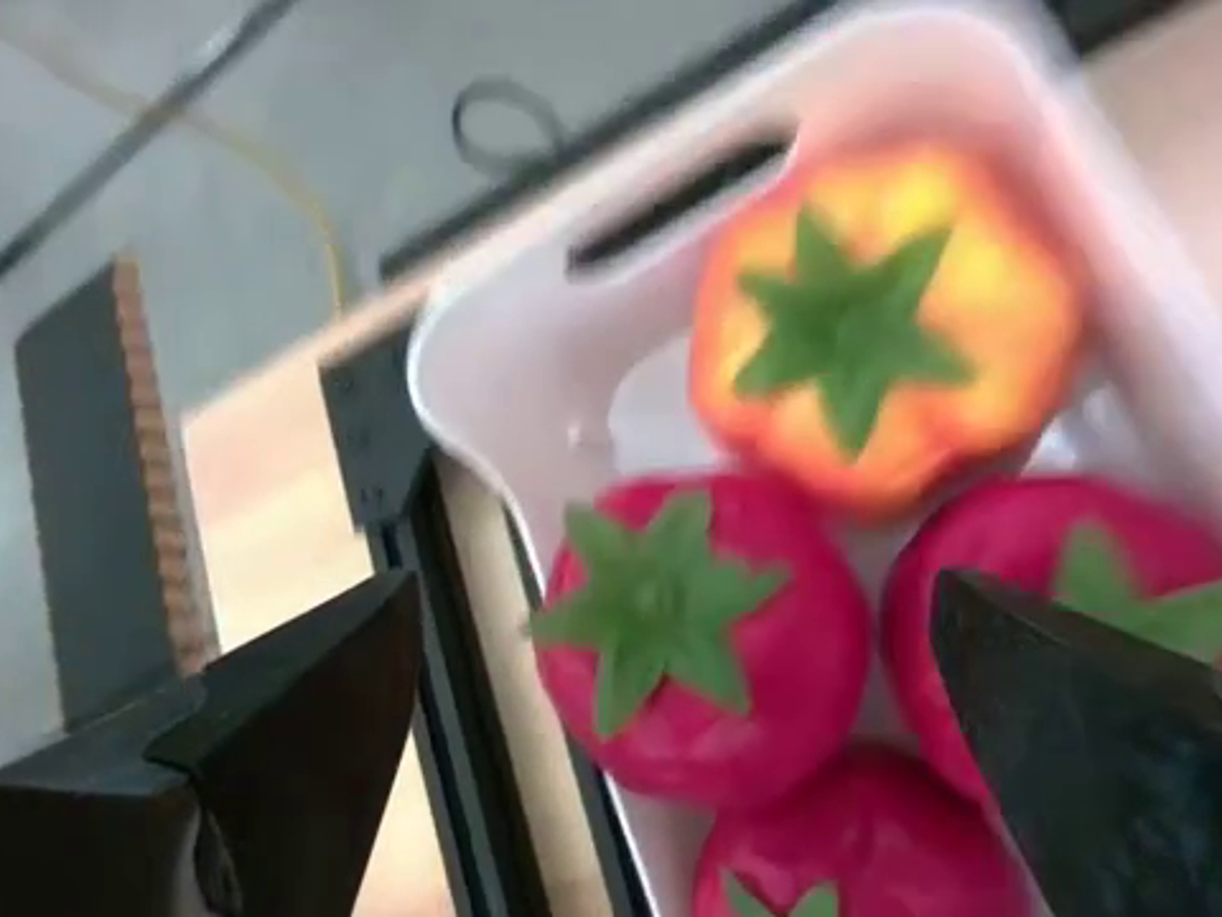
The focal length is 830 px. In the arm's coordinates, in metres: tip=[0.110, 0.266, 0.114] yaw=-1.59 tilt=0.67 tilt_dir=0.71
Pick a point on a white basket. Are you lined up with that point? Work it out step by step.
White basket: at (1001, 80)
Going straight down, the gripper lands at: (774, 602)
Error right in the picture ≈ 0.043 m
Error up in the picture ≈ 0.090 m
Picture right, in the arm's axes = (cos(yaw), sin(yaw)) = (cos(-1.59), sin(-1.59)) = (-0.019, -1.000)
Picture up, in the arm's axes = (-sin(yaw), cos(yaw)) = (1.000, -0.019)
Move = error right * picture right + error up * picture up = 0.043 * (-0.019, -1.000) + 0.090 * (1.000, -0.019) = (0.089, -0.045) m
New position = tip + move = (0.110, 0.266) + (0.089, -0.045) = (0.199, 0.221) m
Distance to move = sqrt(0.089^2 + (-0.045)^2) = 0.100 m
Lined up (within 0.02 m)? 0.100 >= 0.02, so no
